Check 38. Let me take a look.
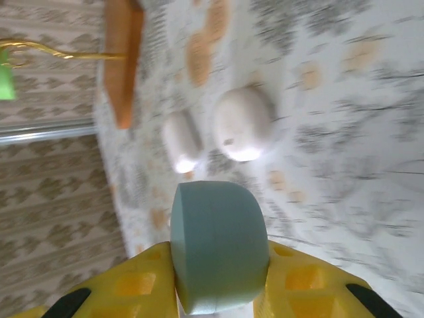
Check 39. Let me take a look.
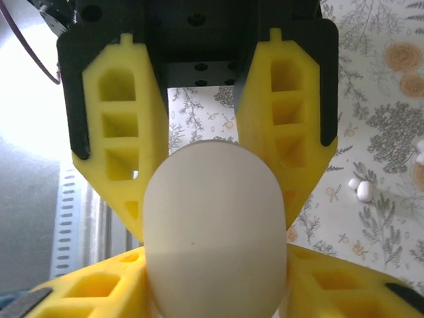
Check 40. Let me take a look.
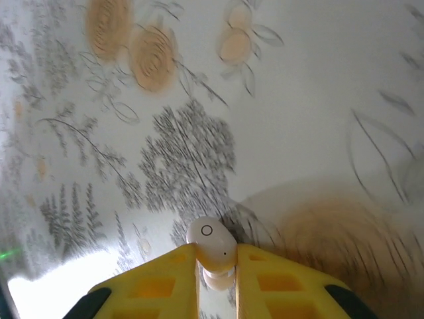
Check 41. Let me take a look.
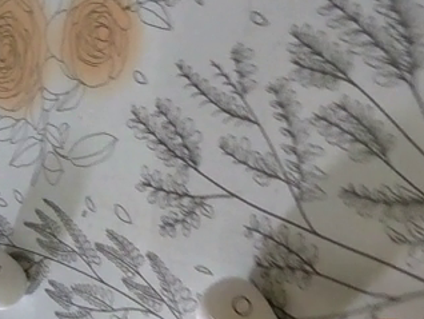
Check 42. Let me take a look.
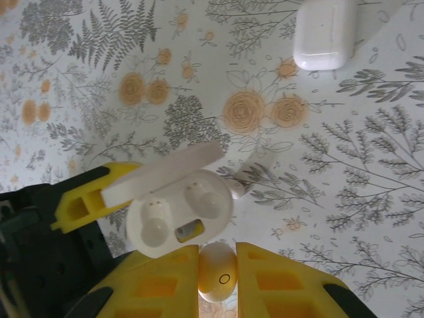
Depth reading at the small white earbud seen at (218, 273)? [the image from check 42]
8.6 centimeters
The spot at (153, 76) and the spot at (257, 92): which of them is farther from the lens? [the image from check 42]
The spot at (153, 76)
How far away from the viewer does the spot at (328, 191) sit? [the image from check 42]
21.0 centimeters
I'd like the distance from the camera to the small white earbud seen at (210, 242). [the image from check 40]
9.1 centimeters
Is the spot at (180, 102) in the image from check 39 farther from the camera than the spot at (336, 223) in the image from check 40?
Yes
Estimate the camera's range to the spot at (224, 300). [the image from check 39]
6.7 centimeters
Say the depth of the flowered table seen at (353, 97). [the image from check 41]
10.1 centimeters
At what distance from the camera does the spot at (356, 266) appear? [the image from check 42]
20.0 centimeters
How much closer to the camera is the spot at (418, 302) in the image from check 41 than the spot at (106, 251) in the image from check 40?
6.0 centimeters
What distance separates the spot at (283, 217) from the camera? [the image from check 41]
11.3 centimeters
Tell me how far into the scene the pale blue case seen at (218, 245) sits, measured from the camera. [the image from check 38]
7.5 centimeters
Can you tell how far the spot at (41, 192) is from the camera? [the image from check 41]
16.4 centimeters
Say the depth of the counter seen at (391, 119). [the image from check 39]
29.2 centimeters
